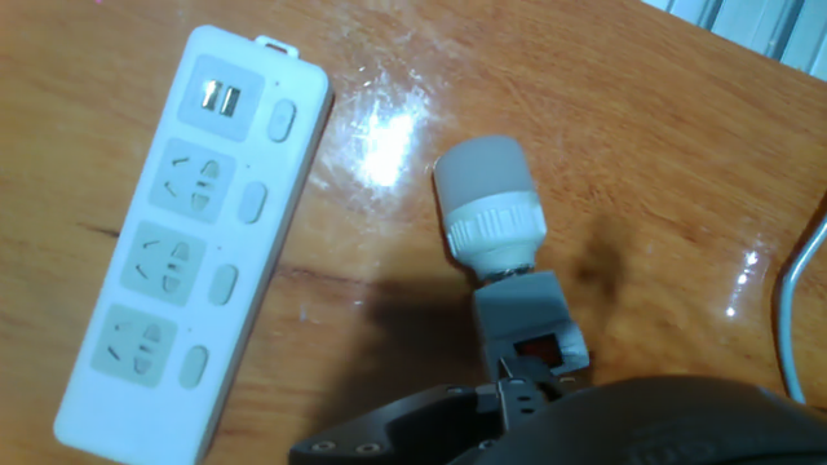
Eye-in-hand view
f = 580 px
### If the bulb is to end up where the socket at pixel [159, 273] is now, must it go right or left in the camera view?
left

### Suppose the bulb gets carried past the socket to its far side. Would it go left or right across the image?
left

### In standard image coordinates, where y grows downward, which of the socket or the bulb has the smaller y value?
the bulb

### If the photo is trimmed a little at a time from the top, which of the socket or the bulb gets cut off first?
the bulb

